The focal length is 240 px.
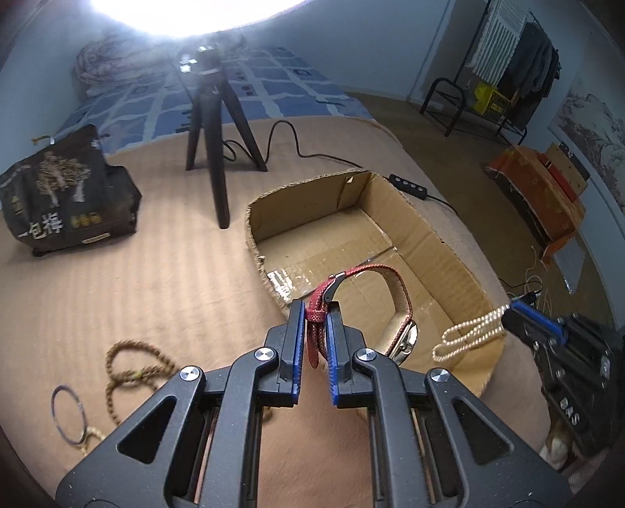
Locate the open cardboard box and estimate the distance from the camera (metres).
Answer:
(449,250), 0.228 metres

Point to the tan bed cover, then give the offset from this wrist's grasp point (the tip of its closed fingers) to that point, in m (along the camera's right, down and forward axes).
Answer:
(156,274), offset (-0.169, -0.005, 0.089)

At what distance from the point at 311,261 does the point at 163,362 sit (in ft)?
0.61

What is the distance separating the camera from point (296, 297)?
230 millimetres

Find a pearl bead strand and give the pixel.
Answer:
(469,332)

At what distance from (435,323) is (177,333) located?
0.27 m

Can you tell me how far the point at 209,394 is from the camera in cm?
6.2

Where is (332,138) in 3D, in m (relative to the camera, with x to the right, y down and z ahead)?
(0.036, -0.204, 0.419)

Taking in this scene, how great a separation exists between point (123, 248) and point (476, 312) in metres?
0.41

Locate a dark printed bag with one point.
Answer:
(66, 195)

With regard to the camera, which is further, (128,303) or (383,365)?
(128,303)

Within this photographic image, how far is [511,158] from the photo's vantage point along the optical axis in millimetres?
1024

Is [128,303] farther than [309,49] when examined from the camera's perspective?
No

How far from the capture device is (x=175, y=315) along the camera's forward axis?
0.20 m

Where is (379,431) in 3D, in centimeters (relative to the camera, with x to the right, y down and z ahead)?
(1.7, 4.8, 4.7)

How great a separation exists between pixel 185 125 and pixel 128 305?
0.38 meters

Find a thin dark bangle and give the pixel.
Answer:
(68, 414)

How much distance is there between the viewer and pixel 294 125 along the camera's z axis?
1.391 feet

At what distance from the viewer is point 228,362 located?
189 millimetres

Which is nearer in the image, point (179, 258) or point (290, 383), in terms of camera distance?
point (290, 383)

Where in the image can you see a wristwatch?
[399,304]

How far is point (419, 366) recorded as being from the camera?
0.21m

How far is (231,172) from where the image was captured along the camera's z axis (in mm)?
324
